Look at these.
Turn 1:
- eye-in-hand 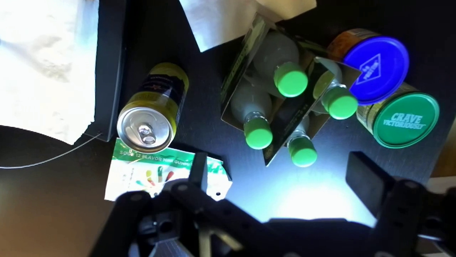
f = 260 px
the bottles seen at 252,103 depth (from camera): 28.1 cm
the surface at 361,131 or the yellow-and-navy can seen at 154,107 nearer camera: the yellow-and-navy can seen at 154,107
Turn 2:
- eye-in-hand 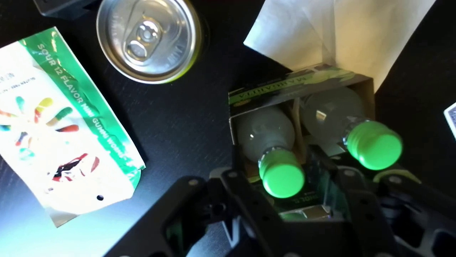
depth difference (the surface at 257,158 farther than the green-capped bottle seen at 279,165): 3.8 cm
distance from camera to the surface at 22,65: 25.7 cm
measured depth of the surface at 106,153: 31.4 cm
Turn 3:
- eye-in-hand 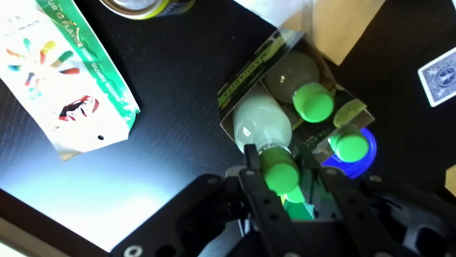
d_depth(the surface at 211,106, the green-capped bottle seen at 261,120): 16.9 cm
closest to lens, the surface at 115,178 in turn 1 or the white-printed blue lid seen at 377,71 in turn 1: the white-printed blue lid seen at 377,71 in turn 1
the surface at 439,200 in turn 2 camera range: 10.3 cm
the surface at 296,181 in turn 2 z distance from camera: 14.9 cm
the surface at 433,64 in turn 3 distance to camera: 33.1 cm
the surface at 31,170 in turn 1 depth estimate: 45.5 cm
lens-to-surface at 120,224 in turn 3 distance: 47.3 cm
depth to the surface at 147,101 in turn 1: 25.0 cm
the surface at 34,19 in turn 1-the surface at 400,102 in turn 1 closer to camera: the surface at 34,19 in turn 1
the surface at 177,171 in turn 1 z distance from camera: 44.6 cm
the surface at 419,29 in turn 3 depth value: 31.4 cm
